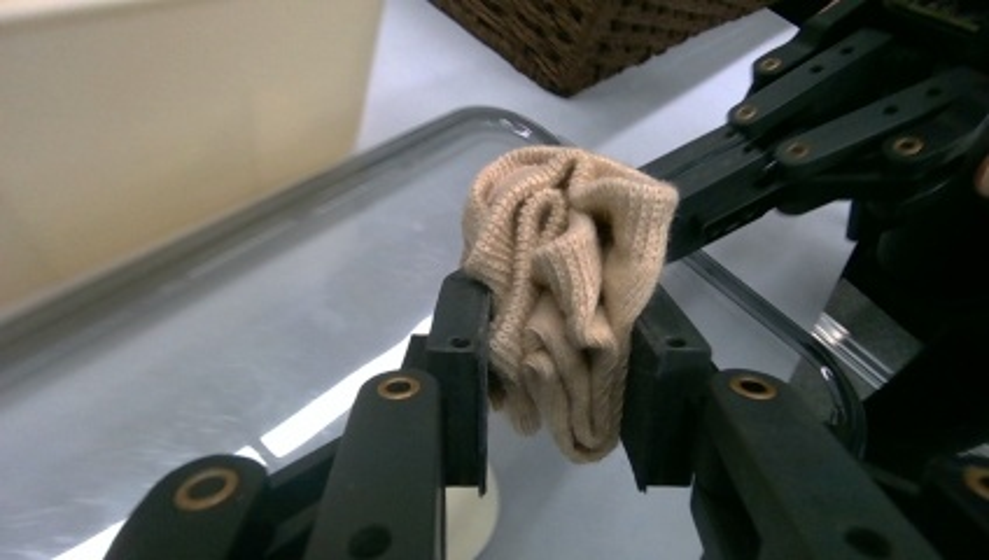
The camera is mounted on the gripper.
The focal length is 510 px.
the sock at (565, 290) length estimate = 52 mm
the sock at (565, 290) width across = 30 mm
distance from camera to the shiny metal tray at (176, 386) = 130 mm
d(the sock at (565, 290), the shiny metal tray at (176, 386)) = 108 mm
